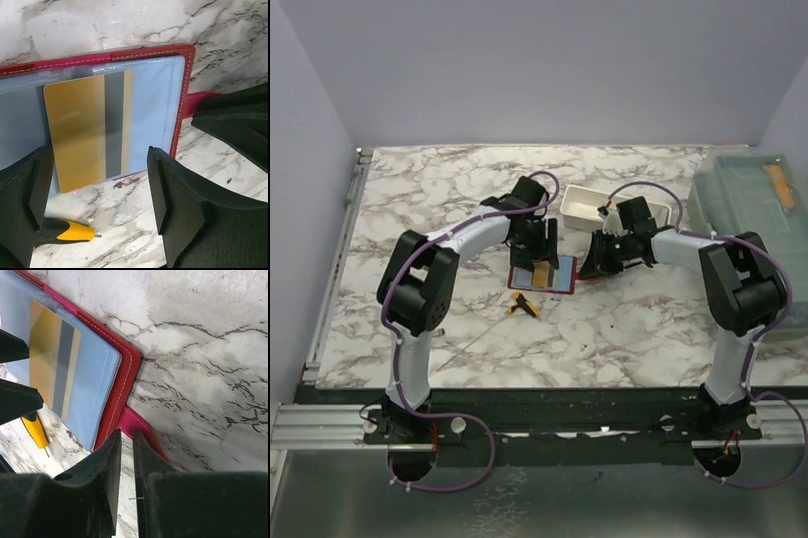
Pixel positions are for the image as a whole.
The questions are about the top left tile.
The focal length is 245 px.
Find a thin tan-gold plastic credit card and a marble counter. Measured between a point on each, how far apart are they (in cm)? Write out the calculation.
Thin tan-gold plastic credit card: pixel (87, 131), depth ≈ 15.5 cm
Marble counter: pixel (96, 7), depth ≈ 12.8 cm
Difference across the image ≈ 6.7 cm
Depth difference = 15.5 − 12.8 = 2.7 cm
Distance = √(difference across the image² + depth difference²) = √(6.7² + 2.7²) = 7.2 cm
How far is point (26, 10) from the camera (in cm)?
11.7
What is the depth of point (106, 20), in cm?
13.4
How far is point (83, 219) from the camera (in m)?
0.222
